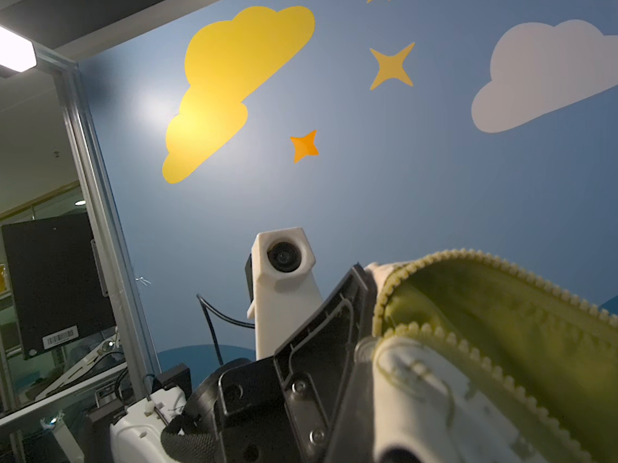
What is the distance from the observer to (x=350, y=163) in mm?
651

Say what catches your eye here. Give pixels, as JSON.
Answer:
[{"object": "zipper teeth", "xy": [466, 255]}]

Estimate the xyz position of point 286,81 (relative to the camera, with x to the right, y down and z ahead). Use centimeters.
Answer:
(-4.0, -26.6, 67.3)

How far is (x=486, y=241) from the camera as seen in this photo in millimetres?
601

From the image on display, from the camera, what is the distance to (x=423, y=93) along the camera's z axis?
616 millimetres

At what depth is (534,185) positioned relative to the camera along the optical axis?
1.898 feet

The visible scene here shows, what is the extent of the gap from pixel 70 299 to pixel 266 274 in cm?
74.7

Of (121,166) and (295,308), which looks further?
(121,166)

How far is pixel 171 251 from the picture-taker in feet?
2.397

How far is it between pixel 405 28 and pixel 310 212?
36.3 centimetres

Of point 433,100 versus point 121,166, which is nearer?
point 433,100

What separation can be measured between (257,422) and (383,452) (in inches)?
4.92

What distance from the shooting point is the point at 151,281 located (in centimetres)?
74.0

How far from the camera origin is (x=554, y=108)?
563 millimetres

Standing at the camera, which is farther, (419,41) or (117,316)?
(117,316)

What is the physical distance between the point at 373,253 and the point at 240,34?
0.463 m

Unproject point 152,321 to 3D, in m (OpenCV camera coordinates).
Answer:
(-0.267, 0.139, 0.742)

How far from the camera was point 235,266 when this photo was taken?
705mm
